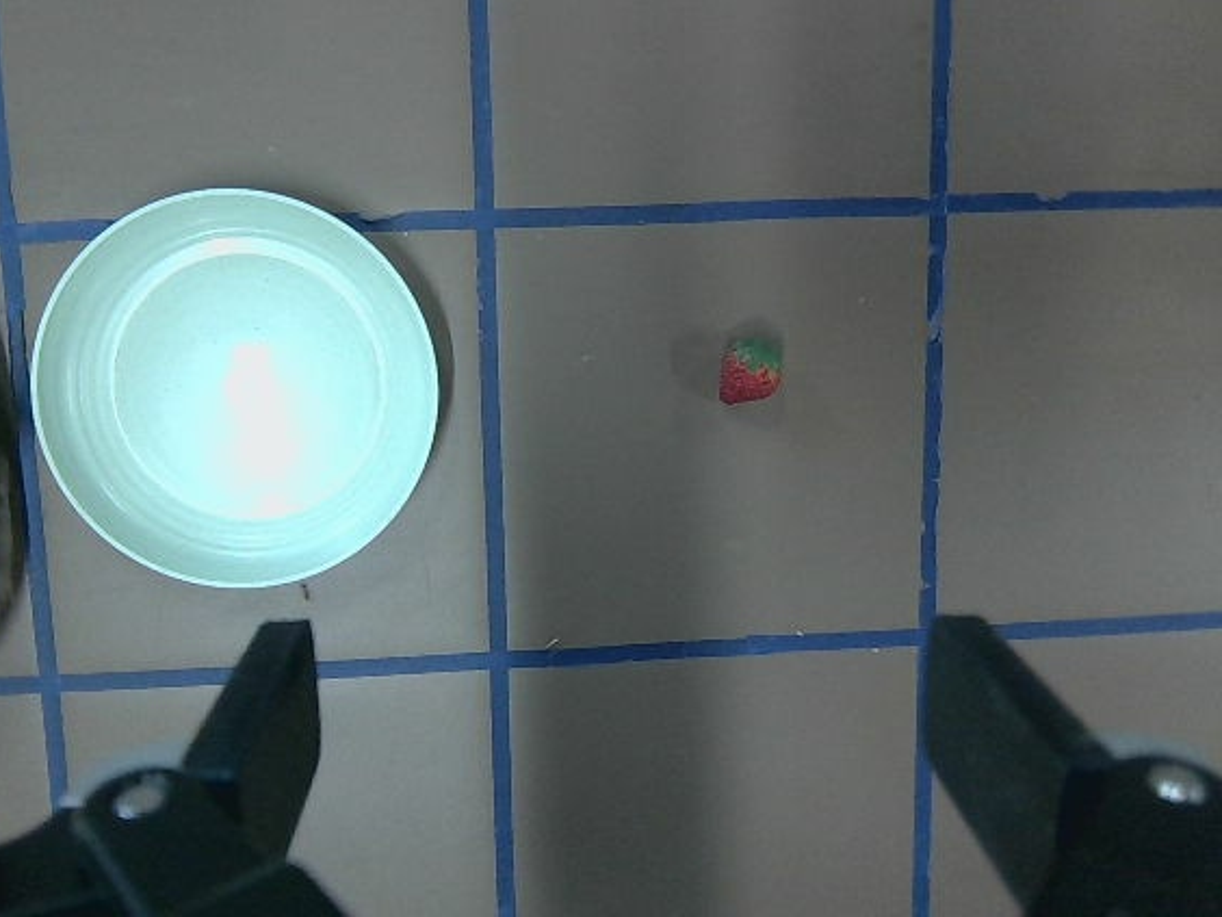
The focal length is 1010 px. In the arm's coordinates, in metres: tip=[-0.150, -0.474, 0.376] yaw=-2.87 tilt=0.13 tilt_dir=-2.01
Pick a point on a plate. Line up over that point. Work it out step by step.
Plate: at (237, 389)
Where the gripper would land: (524, 391)
Error right in the image ≈ -0.145 m
Error up in the image ≈ 0.005 m
Image right, in the arm's axes = (cos(yaw), sin(yaw)) = (cos(-2.87), sin(-2.87)) = (-0.963, -0.268)
Image up, in the arm's axes = (-sin(yaw), cos(yaw)) = (0.268, -0.963)
Move = error right · image right + error up · image up = -0.145 · (-0.963, -0.268) + 0.005 · (0.268, -0.963) = (0.141, 0.034) m
Target = tip + move = (-0.150, -0.474) + (0.141, 0.034) = (-0.009, -0.440) m
Distance to move = √(0.141² + 0.034²) = 0.145 m
Lined up to begin with (within 0.02 m)? 0.145 ≥ 0.02, so no
